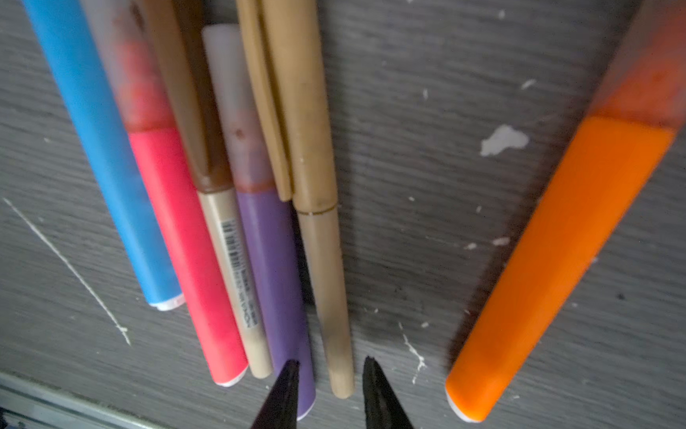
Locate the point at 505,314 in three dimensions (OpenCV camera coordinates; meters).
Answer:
(0.048, 0.028, 0.079)

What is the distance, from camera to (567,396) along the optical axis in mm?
103

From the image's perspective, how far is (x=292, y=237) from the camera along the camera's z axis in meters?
0.083

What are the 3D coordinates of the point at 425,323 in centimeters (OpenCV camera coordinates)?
(3.0, 3.8, 9.9)

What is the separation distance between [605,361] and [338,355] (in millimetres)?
93

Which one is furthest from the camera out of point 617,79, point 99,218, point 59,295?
point 59,295

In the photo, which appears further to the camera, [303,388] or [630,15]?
[303,388]

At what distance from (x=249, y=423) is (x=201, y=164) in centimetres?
14.0

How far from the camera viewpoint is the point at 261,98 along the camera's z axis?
0.062 m

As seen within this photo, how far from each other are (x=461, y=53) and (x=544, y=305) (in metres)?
0.065

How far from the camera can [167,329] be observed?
0.120 m

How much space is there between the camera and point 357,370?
11.3cm

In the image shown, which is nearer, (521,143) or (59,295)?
(521,143)

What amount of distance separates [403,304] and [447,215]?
0.035 meters

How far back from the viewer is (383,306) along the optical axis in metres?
0.098

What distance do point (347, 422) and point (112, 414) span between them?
15.1 centimetres

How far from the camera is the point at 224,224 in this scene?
3.13 inches

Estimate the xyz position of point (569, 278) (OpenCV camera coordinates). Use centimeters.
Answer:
(5.8, 1.5, 6.9)

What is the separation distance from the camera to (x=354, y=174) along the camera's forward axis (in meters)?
0.081

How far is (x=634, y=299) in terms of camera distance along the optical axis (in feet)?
0.276

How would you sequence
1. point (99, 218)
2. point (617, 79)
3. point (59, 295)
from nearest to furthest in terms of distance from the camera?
point (617, 79)
point (99, 218)
point (59, 295)

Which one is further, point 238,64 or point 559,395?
point 559,395

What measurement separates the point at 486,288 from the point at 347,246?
48 millimetres
